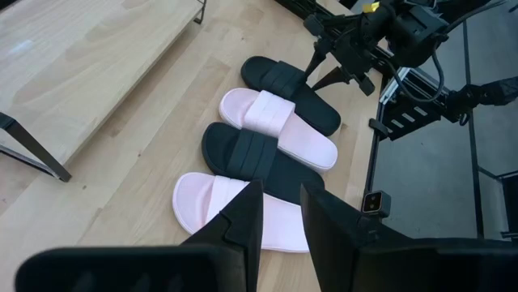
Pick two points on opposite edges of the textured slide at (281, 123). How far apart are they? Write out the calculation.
Actual span ≈ 24.8 cm
Opposite edges: (226, 94), (337, 154)
Apparent span = √((337 − 226)² + (154 − 94)²) = 126 px
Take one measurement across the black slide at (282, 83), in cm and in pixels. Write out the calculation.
Actual span ≈ 23.9 cm
Opposite edges: (246, 60), (340, 120)
Apparent span = √((340 − 246)² + (120 − 60)²) = 112 px
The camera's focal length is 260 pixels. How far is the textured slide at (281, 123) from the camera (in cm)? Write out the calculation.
Depth = focal length × actual span ÷ apparent span = 260 × 24.8 ÷ 126 = 51.2 cm
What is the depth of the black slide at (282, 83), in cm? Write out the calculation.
Depth = focal length × actual span ÷ apparent span = 260 × 23.9 ÷ 112 = 55.5 cm
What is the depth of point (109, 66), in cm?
40.6
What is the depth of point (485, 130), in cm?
250.6
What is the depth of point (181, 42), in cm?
52.5
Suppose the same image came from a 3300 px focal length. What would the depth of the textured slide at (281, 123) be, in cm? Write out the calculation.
Depth = focal length × actual span ÷ apparent span = 3300 × 24.8 ÷ 126 = 649.5 cm
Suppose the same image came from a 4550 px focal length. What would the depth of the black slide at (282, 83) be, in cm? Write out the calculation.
Depth = focal length × actual span ÷ apparent span = 4550 × 23.9 ÷ 112 = 970.9 cm
